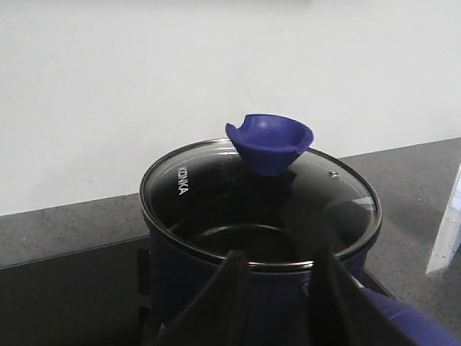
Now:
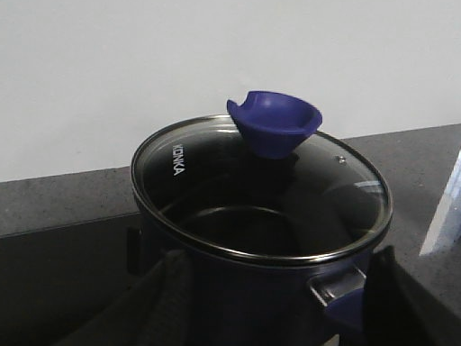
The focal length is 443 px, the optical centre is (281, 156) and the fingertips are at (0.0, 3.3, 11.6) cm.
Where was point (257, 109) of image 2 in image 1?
[254, 131]
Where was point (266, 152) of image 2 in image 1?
[263, 170]
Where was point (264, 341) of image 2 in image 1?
out of view
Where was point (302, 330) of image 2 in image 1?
[301, 334]
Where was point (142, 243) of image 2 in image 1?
[152, 263]
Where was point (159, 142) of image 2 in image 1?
[166, 166]
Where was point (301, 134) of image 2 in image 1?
[293, 152]
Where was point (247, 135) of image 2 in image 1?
[245, 155]
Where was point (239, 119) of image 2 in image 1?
[237, 140]
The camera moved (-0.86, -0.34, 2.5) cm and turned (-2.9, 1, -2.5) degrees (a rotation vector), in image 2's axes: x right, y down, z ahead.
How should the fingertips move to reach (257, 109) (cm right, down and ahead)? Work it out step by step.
Same point in image 1: (254, 131)
Lens distortion: small
With the camera's turn undone = (254, 131) rotated by (2.9, -1, 2.5) degrees = (248, 107)
Parallax in x = 248 - 257 = -9 px, too small to triangulate
Depth by eye ≈ 28.7 cm
Right of the camera = (x - centre x) * depth / focal length = (257 - 281) * 28.7 / 443 = -1.6 cm
Down from the camera = (y - centre y) * depth / focal length = (109 - 156) * 28.7 / 443 = -3.0 cm
Offset = (right, down, depth) - fingertips = (-1.6, -3.0, 28.7) - (0.0, 3.3, 11.6) = (-1.6, -6.3, 17.1) cm
Between the fingers? no
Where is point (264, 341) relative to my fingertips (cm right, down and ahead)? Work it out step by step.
Same point in image 1: out of view, so can't triangulate
Depth by eye ≈ 25.2 cm
Right of the camera = (x - centre x) * depth / focal length = (264 - 281) * 25.2 / 443 = -1.0 cm
Down from the camera = (y - centre y) * depth / focal length = (341 - 156) * 25.2 / 443 = 10.5 cm
Offset = (right, down, depth) - fingertips = (-1.0, 10.5, 25.2) - (0.0, 3.3, 11.6) = (-1.0, 7.2, 13.6) cm
Between the fingers? no
